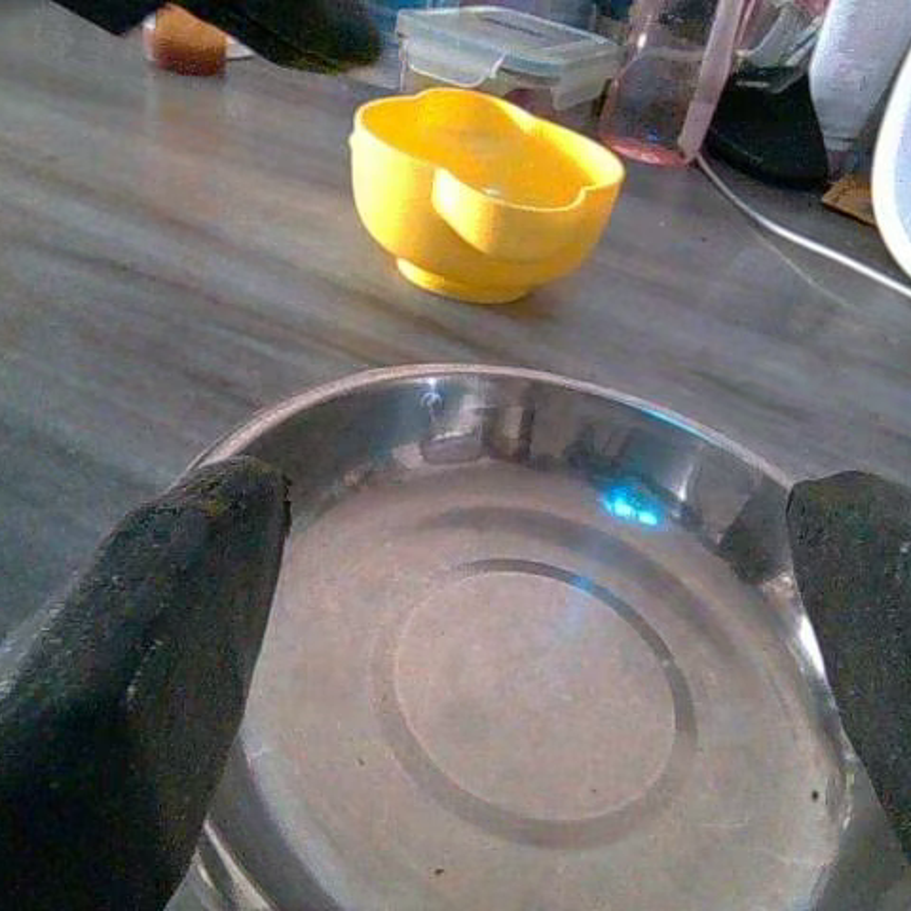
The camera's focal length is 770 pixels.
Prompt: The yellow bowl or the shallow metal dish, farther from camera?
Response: the yellow bowl

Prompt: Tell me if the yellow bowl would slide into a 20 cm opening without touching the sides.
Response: yes

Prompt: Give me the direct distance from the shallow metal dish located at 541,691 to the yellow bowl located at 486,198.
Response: about 15.8 cm

